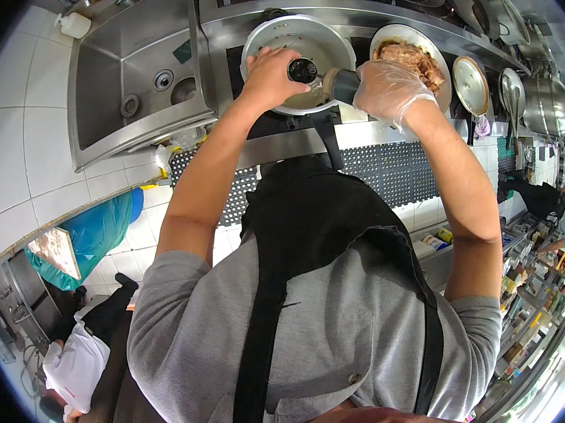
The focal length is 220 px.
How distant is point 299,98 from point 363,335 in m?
0.54

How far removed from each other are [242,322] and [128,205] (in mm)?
1356

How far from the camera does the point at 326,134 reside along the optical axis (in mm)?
466

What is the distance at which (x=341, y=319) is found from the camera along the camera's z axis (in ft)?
0.61

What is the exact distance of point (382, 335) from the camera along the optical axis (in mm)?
172

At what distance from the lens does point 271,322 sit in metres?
0.18

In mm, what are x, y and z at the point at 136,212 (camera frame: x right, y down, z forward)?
(-1067, 14, 1323)

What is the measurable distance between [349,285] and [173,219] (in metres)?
0.28

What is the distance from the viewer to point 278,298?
0.650 ft

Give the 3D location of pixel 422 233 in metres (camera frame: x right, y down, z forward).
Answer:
(1.183, 0.195, 1.566)

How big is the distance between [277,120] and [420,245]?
1503mm

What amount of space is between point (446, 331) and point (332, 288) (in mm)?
155

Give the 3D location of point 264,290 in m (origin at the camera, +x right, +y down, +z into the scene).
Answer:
(-0.018, 0.079, 0.207)

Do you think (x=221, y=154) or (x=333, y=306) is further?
(x=221, y=154)

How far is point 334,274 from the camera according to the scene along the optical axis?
0.24 m

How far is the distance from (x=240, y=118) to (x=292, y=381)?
359 millimetres

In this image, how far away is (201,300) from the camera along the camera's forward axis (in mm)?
199

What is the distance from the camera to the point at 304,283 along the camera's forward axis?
21.9 centimetres

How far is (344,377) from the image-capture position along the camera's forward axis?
14.2 centimetres
